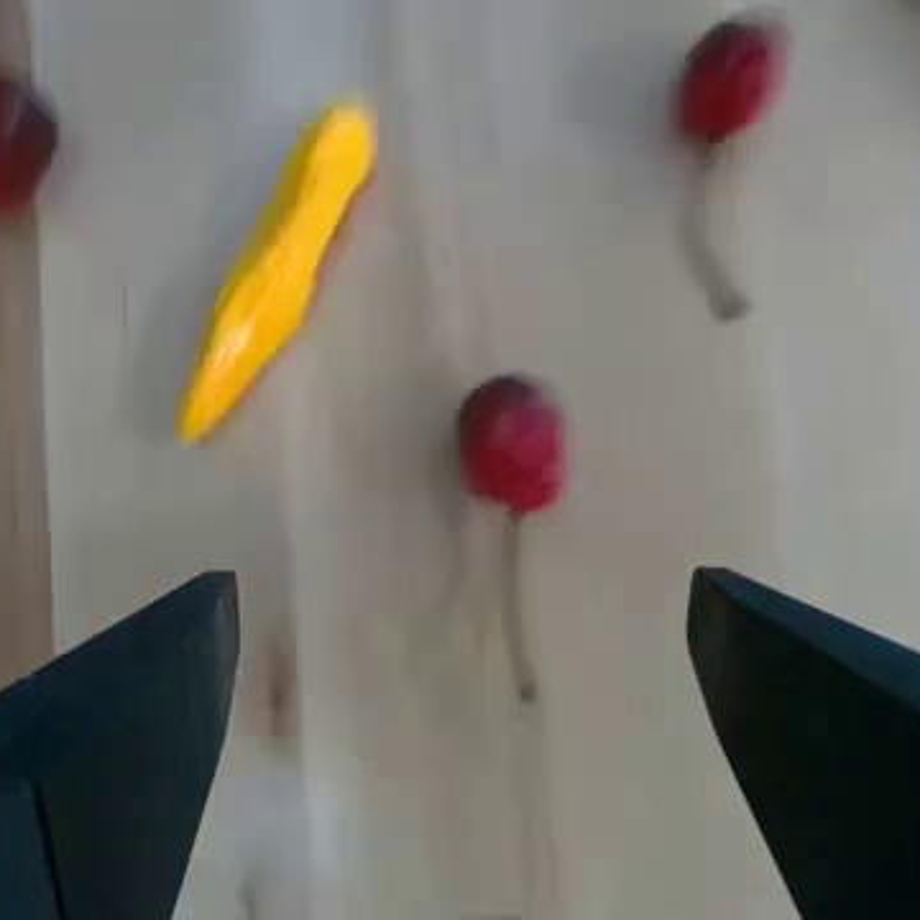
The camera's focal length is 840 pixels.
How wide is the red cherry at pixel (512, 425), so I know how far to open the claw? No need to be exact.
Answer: About 17 mm, judging by the image.
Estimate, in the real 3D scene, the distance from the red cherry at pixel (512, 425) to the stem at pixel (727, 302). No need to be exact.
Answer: My estimate is 51 mm.
